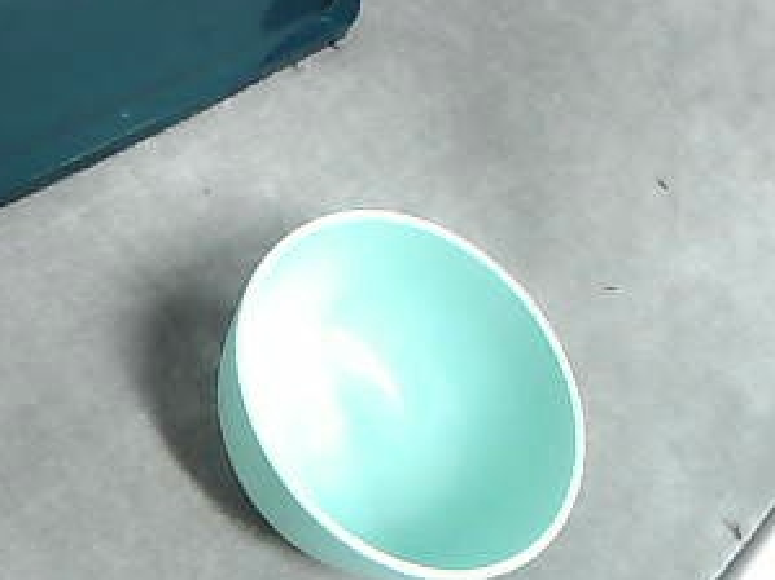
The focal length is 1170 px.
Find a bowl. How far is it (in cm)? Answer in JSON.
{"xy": [400, 407], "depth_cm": 42.0}
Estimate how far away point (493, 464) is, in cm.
38.7
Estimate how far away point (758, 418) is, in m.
0.490
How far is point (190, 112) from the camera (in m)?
0.432
